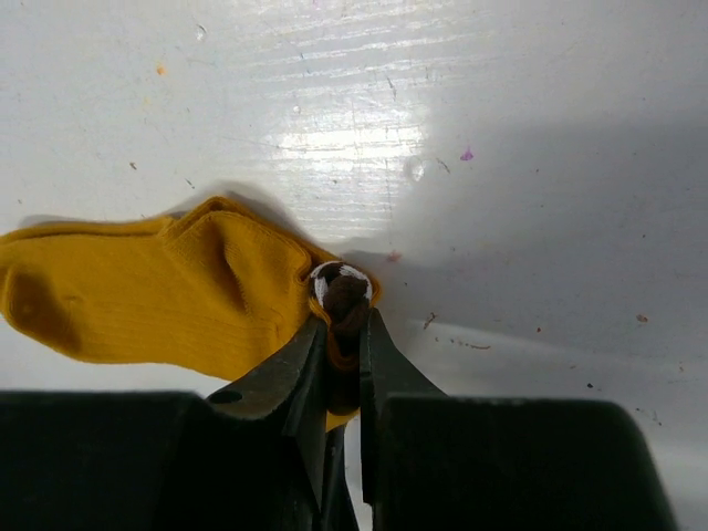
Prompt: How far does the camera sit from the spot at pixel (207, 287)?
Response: 17.1 cm

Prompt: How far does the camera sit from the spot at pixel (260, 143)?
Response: 13.5 cm

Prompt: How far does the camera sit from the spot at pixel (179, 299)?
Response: 19.0 cm

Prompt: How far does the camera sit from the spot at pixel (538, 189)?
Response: 11.1 cm

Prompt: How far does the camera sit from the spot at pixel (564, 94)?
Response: 9.7 cm

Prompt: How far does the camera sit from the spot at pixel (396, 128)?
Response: 11.6 cm

